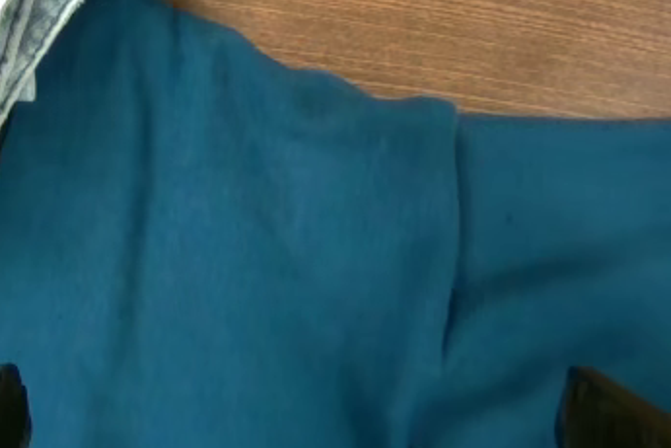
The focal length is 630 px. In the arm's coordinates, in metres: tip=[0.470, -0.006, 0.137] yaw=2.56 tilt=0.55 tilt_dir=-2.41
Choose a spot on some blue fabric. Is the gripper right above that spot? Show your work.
Blue fabric: at (304, 275)
Going straight down, the gripper lands at: (232, 290)
Offset right in the picture ≈ 0.028 m
Offset up in the picture ≈ 0.005 m
Picture right, in the arm's axes = (cos(yaw), sin(yaw)) = (cos(2.56), sin(2.56)) = (-0.836, 0.549)
Picture up, in the arm's axes = (-sin(yaw), cos(yaw)) = (-0.549, -0.836)
Move = offset right * picture right + offset up * picture up = 0.028 * (-0.836, 0.549) + 0.005 * (-0.549, -0.836) = (-0.026, 0.011) m
Target = tip + move = (0.470, -0.006) + (-0.026, 0.011) = (0.444, 0.005) m
Distance to move = sqrt((-0.026)^2 + 0.011^2) = 0.028 m
Lined up (within 0.02 m)? 0.028 >= 0.02, so no
